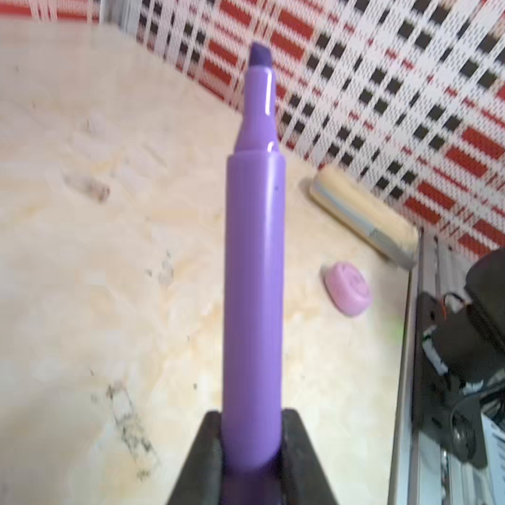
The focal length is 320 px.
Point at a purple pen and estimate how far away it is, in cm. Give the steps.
Location: (254, 222)
Endpoints: (224, 288), (283, 289)
Size in the image = √((283 − 224)² + (289 − 288)²) = 59 px
Actual size ≈ 1.3 cm
Distance = focal length × actual size ÷ size in the image = 320 × 1.3 ÷ 59 = 7.1 cm
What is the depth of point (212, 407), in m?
0.222
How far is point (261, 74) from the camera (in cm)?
7.5
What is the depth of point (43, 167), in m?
0.306
